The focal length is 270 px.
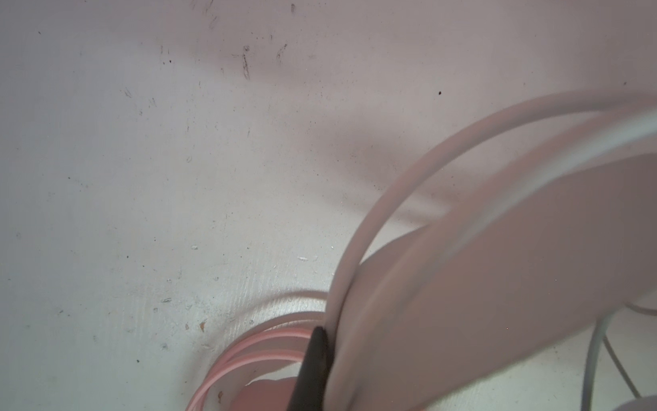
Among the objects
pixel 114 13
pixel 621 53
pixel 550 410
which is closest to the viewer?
pixel 114 13

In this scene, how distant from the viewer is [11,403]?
8.99 inches

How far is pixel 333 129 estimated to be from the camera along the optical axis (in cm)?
21.0

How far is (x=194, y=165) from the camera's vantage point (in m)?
0.206

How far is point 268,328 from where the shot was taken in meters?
0.235

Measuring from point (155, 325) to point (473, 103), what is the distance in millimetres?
312

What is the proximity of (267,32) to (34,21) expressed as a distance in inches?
6.18

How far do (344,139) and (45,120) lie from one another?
8.53 inches

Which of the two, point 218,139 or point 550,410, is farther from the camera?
point 550,410

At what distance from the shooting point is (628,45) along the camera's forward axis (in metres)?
0.219

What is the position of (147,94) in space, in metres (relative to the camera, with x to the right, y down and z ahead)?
(-0.132, -0.076, 0.194)

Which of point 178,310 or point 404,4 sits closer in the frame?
point 404,4

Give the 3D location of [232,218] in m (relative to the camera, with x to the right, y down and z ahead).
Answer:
(-0.077, 0.009, 0.216)

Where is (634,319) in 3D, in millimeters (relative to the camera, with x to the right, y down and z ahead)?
(304, 105, 269)

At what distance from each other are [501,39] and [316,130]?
16.4 cm

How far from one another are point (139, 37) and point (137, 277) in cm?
16.9

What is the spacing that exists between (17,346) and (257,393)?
0.630 ft

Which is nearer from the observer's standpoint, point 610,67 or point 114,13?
point 114,13

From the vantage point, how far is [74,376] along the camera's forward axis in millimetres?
229

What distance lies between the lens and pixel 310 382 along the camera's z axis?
71 millimetres

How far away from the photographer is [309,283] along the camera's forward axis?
232 mm

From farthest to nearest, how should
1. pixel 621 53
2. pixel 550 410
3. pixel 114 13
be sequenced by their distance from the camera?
pixel 550 410 → pixel 621 53 → pixel 114 13

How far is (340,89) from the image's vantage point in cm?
20.5
